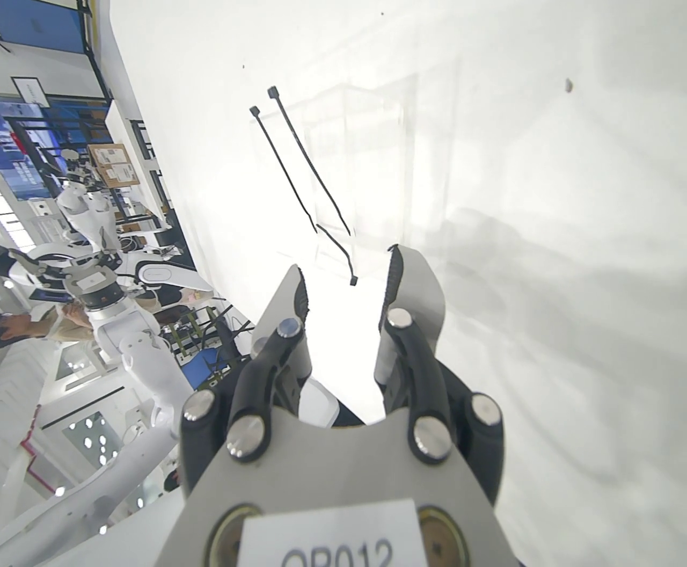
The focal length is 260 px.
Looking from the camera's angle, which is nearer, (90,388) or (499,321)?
(499,321)

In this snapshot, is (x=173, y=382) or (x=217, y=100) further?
(x=173, y=382)

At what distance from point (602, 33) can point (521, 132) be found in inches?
1.23

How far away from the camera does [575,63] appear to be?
0.267ft

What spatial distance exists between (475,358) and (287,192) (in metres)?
0.204

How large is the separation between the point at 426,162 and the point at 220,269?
1.634 feet

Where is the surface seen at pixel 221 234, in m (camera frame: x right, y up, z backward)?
(-0.220, 0.066, -0.428)

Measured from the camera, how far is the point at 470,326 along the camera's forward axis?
0.470ft

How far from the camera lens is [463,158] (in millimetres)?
116

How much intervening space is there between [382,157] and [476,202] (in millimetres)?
61

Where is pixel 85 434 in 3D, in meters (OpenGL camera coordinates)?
(-4.169, -2.606, -3.766)

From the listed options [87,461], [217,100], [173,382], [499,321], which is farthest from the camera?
[87,461]

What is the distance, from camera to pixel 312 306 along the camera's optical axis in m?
0.272

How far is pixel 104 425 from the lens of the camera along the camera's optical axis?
3.970 metres

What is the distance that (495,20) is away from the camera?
9.2 centimetres

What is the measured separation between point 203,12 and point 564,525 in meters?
0.480

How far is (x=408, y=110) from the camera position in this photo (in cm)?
12.6

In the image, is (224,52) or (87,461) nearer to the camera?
(224,52)

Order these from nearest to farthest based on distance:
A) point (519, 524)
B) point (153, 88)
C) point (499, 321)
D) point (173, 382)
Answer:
point (499, 321)
point (519, 524)
point (153, 88)
point (173, 382)

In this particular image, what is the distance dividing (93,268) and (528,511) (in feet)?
2.328

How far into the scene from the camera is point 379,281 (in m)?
0.184

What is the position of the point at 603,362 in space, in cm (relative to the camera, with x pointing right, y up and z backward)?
(11.1, -4.0, -10.5)

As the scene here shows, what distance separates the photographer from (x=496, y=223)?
11.5cm
